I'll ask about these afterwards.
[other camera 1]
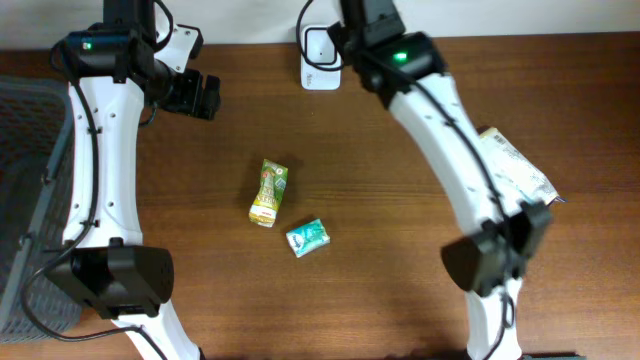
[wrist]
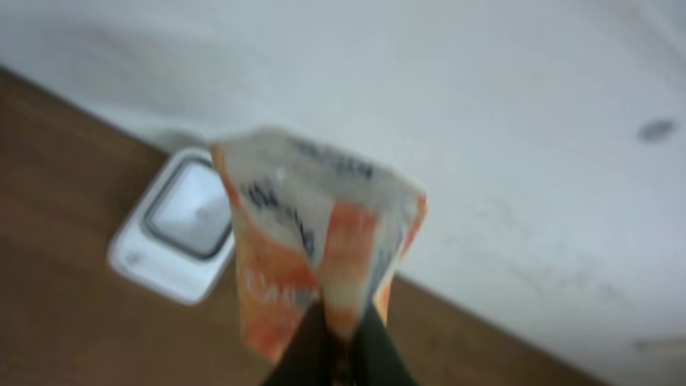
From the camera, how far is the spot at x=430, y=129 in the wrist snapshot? Roughly 288 millimetres from the viewpoint.
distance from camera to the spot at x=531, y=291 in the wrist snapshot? Estimated at 438 millimetres.
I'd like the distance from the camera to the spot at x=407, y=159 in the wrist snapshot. Its depth is about 322 millimetres.
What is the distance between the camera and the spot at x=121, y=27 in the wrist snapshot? I'd estimate 298 millimetres.
